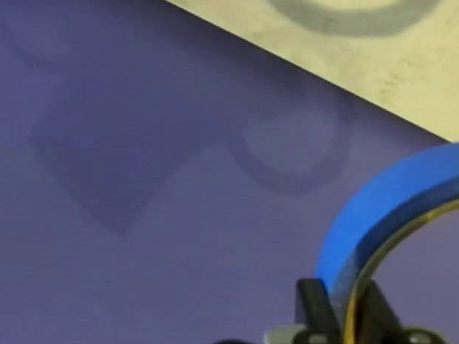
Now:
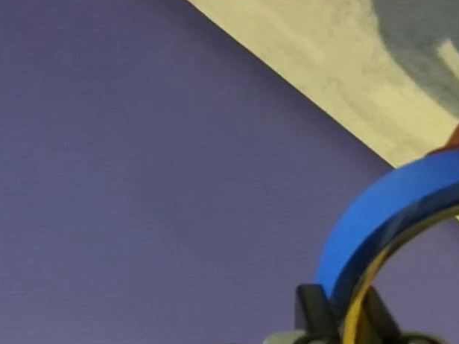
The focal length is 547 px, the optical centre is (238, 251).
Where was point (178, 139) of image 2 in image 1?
[197, 127]
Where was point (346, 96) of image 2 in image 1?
[344, 37]
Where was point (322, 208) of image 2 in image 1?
[337, 164]
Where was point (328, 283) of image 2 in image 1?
on the gripper
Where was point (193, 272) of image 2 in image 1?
[241, 241]
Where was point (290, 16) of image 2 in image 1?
out of view
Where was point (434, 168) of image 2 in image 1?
moved
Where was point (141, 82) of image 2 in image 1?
[154, 85]
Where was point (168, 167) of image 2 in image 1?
[194, 152]
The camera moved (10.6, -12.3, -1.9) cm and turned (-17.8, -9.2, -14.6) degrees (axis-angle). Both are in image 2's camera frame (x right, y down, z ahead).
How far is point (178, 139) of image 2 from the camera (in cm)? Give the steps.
Same point in image 1: (197, 127)
Lens distortion: small
Without the rotation = (197, 127) rotated by (17.8, 9.2, 14.6) degrees = (346, -68)
Shift in y = -68 - 139 = -207 px
Pixels from centre = -68 - 251 = -319 px
Depth = (focal length · move down - pixels from centre · move ahead) / shift = (547 · (-12.3) - (-319) · (-1.9)) / (-207) = (-6728.1 - 606.1) / (-207) = -7334.2 / (-207) = 35.4 cm
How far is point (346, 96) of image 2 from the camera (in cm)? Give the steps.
Same point in image 1: (344, 37)
Lens distortion: small
Without the rotation = (344, 37) rotated by (17.8, 9.2, 14.6) degrees = (561, -156)
Shift in y = -156 - 96 = -252 px
Pixels from centre = -156 - 251 = -407 px
Depth = (focal length · move down - pixels from centre · move ahead) / shift = (547 · (-12.3) - (-407) · (-1.9)) / (-252) = (-6728.1 - 773.3) / (-252) = -7501.4 / (-252) = 29.8 cm
